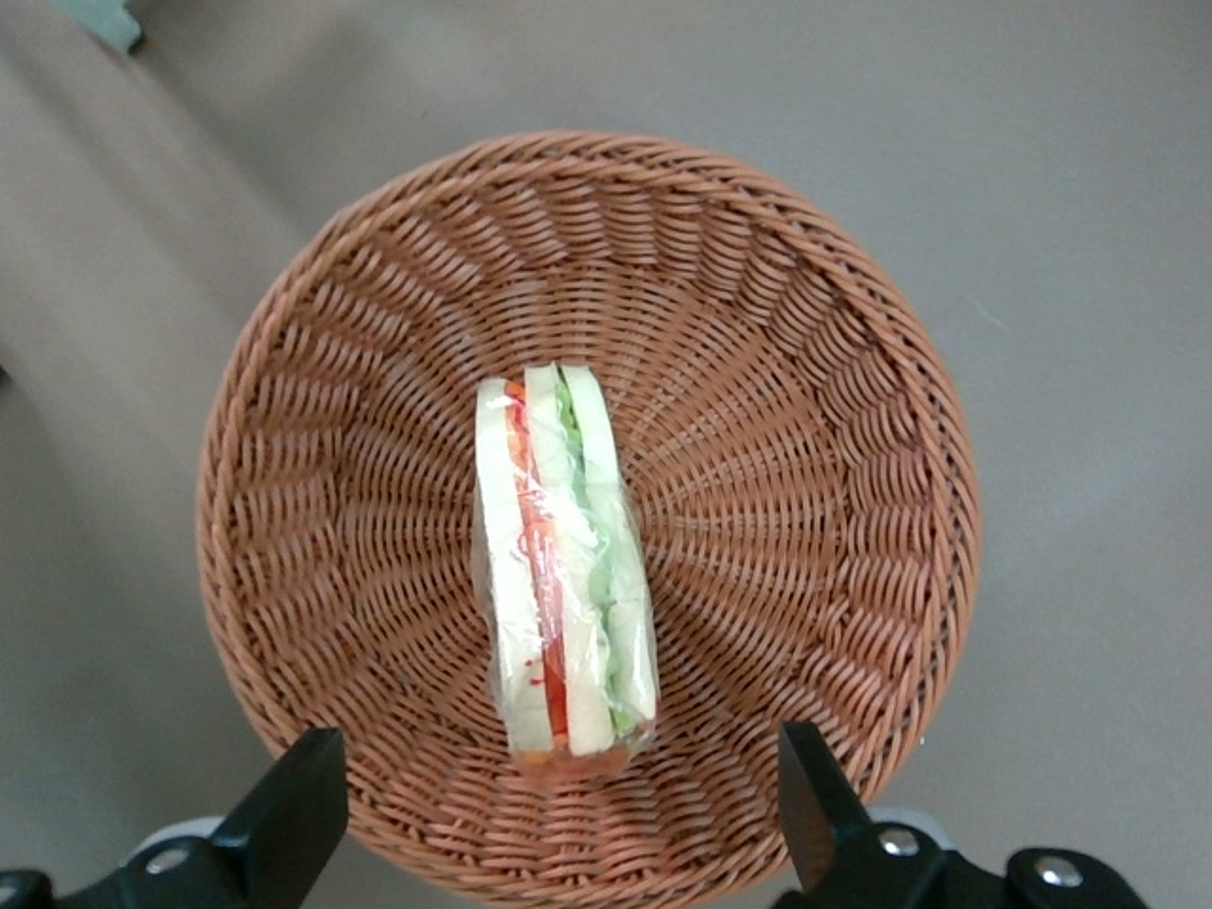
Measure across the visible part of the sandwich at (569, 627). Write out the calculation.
Real size ≈ 14.4 cm
Edge pixels: (524, 370), (595, 775)
Size in pixels = √((595 − 524)² + (775 − 370)²) = 411 px
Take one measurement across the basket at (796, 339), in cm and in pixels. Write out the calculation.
Real size ≈ 29.0 cm
Edge pixels: (199, 520), (980, 520)
Size in pixels = 980 − 199 = 781 px
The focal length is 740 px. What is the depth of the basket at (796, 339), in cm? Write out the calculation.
Depth = focal length × real size / size in pixels = 740 × 29.0 / 781 = 27.5 cm
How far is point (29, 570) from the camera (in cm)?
34.7
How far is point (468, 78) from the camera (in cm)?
31.8
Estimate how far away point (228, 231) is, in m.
0.33
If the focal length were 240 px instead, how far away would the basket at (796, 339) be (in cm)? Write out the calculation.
Depth = focal length × real size / size in pixels = 240 × 29.0 / 781 = 8.9 cm
